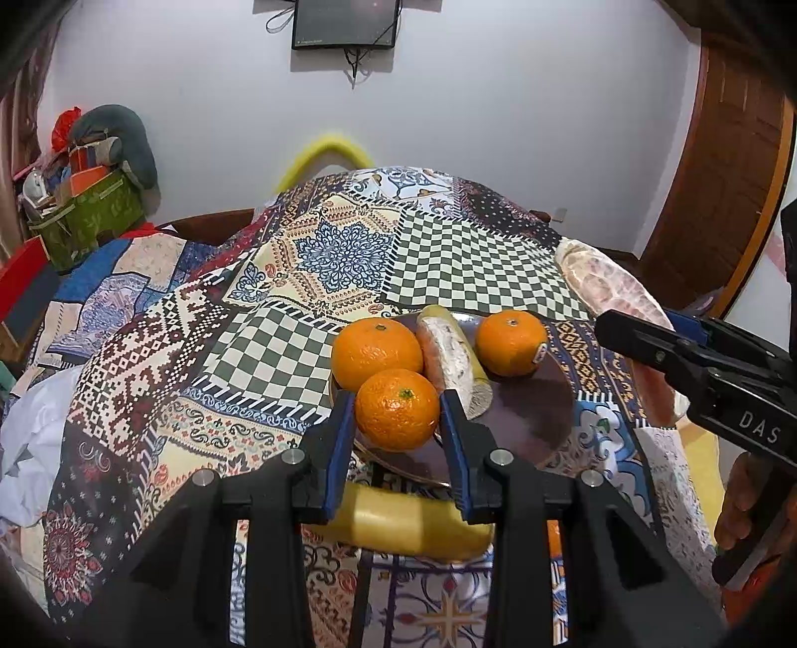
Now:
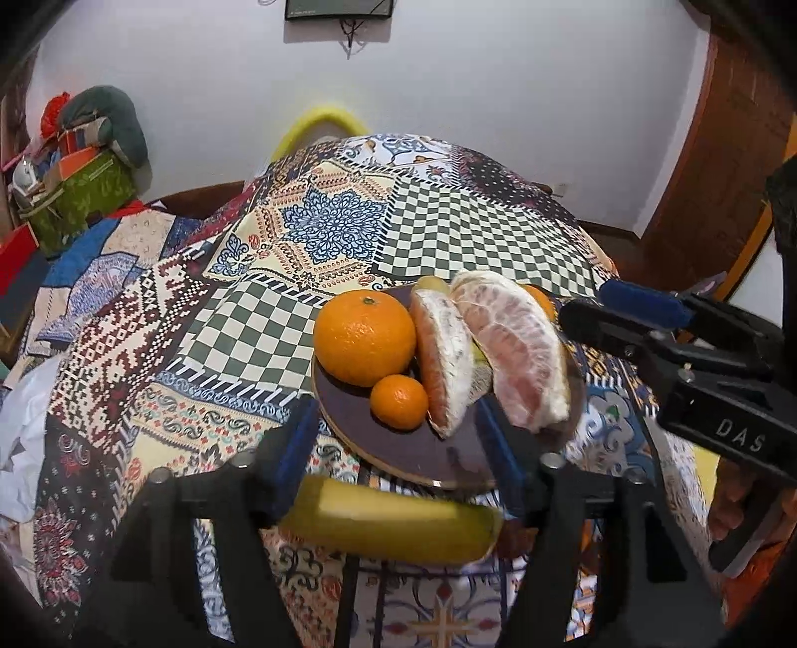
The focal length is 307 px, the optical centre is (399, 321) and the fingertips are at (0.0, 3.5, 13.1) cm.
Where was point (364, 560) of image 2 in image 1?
[377, 556]
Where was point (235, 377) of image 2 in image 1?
[258, 394]
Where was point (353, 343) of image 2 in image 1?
[368, 364]
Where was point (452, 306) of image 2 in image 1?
[454, 331]
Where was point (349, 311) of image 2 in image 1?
[364, 336]
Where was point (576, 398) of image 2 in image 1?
[568, 412]
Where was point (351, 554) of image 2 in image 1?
[366, 550]
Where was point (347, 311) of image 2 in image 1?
[362, 336]
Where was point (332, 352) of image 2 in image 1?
[349, 372]
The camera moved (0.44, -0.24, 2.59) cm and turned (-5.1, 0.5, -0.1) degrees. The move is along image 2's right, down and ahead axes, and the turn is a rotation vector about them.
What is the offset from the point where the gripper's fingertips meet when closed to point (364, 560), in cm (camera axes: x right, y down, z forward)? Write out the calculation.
In image 1: (377, 556)
Lens distortion: large, but it has little effect on this depth
Corrected for the turn = (377, 556) rotated by (5.1, -0.5, 0.1) degrees = (375, 515)
Parallax in y = 515 − 560 = -45 px
Pixels from centre = 515 − 321 = 194 px
Depth = (focal length × move down − pixels from centre × move ahead) / parallax = (307 × (-0.24) − 194 × 2.59) / (-45) = (-73.68 − 502.46) / (-45) = -576.14 / (-45) = 12.8 cm
Right of the camera ≈ -1.9 cm
Down from the camera ≈ 12.9 cm
Offset = (right, down, depth) − fingertips = (-1.9, 12.9, 12.8) − (0.0, 3.5, 13.1) = (-1.9, 9.4, -0.3) cm
Would closing now pinch that exact spot? no
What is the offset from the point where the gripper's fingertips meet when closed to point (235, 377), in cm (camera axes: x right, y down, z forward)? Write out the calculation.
In image 1: (258, 394)
Lens distortion: too large to triangulate
Depth by eye ≈ 18.6 cm
Right of the camera ≈ -11.2 cm
Down from the camera ≈ 3.8 cm
Offset = (right, down, depth) − fingertips = (-11.2, 3.8, 18.6) − (0.0, 3.5, 13.1) = (-11.2, 0.3, 5.5) cm
Would closing now pinch that exact spot? no
